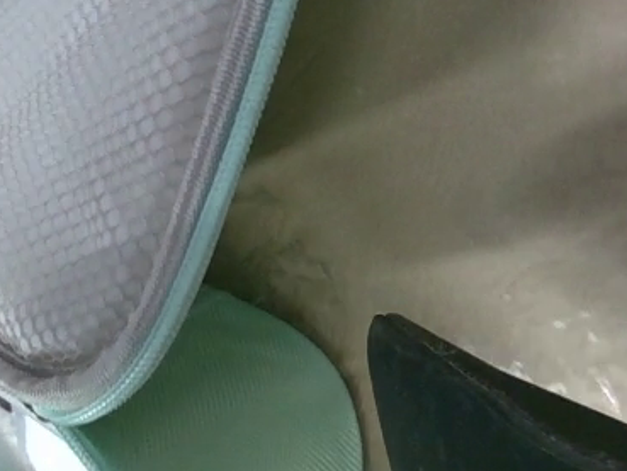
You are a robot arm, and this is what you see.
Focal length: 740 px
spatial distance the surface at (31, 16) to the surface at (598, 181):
5.1 in
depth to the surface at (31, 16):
6.6 in
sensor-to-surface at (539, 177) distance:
6.6 in
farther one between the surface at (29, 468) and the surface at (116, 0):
the surface at (29, 468)
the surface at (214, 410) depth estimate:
7.2 in
